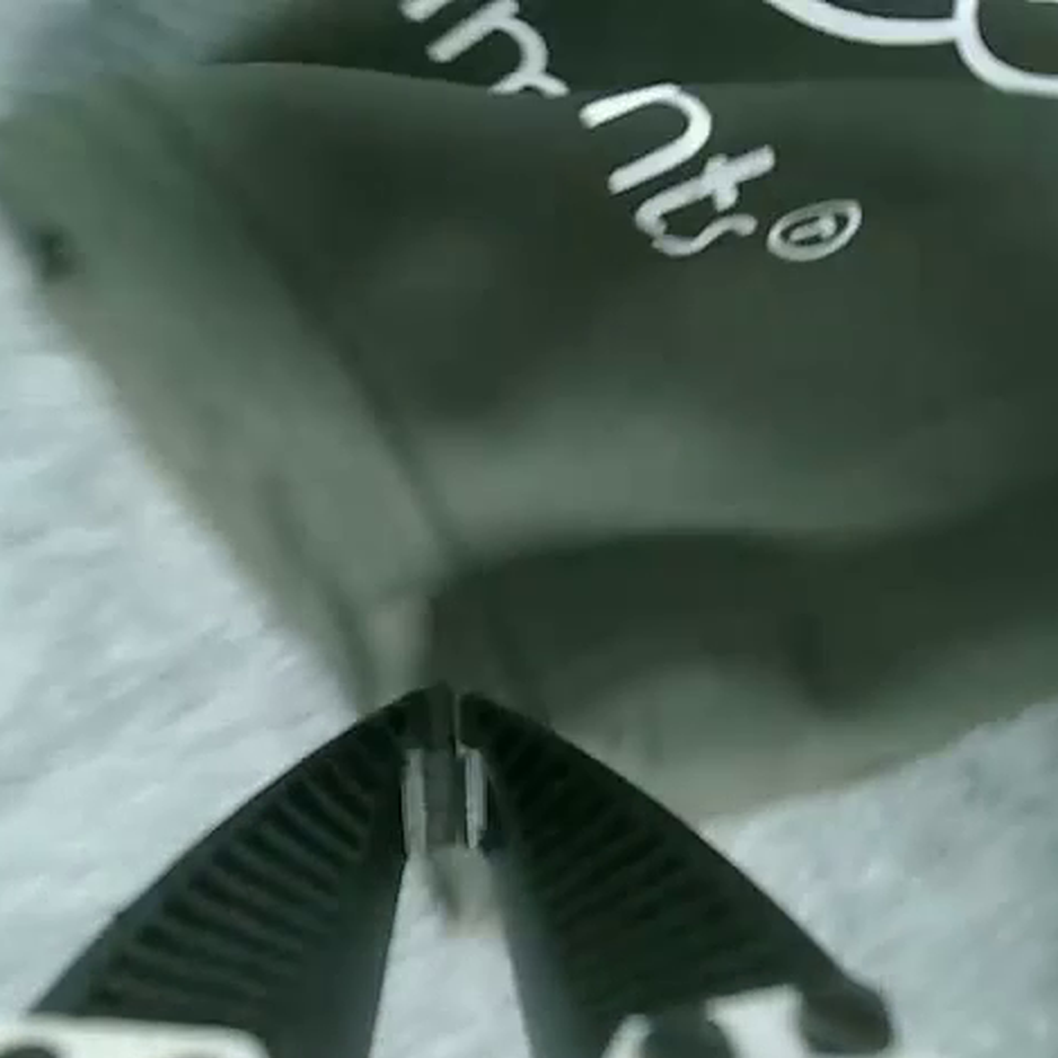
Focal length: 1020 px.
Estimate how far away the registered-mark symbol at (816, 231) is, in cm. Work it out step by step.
True span ≈ 1.3 cm
Edges: (770, 247), (862, 216)
Span in the image = √((862 − 770)² + (247 − 216)²) = 97 px
Depth = focal length × true span / span in the image = 1020 × 1.3 / 97 = 13.7 cm
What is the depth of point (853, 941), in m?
0.204
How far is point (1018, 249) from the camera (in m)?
0.141
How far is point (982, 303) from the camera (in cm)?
14.3
